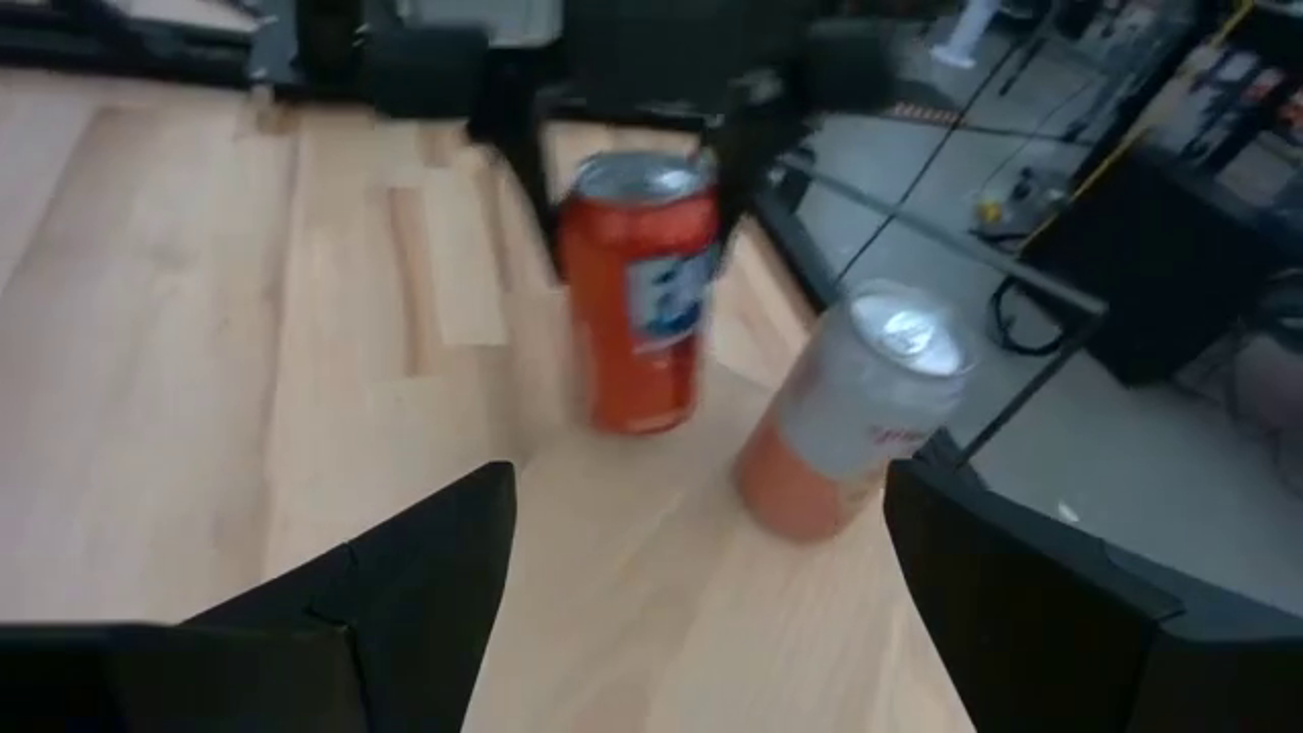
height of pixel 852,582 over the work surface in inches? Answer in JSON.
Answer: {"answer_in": 1.6}
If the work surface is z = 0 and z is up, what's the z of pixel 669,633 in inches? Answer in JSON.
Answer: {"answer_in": 1.7}
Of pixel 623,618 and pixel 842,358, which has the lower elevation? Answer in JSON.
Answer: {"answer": "pixel 623,618"}
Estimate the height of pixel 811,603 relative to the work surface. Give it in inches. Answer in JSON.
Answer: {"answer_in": 1.7}
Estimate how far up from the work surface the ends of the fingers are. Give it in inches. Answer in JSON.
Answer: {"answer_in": 9.0}
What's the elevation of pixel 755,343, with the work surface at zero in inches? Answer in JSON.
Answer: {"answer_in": 0.0}
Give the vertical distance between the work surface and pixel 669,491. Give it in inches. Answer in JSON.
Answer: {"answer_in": 1.7}
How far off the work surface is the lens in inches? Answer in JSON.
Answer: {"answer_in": 12.4}
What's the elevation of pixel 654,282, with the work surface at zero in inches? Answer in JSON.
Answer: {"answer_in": 6.0}
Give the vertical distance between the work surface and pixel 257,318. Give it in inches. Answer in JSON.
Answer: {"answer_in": 0.0}
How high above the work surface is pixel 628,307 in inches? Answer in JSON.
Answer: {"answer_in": 5.5}
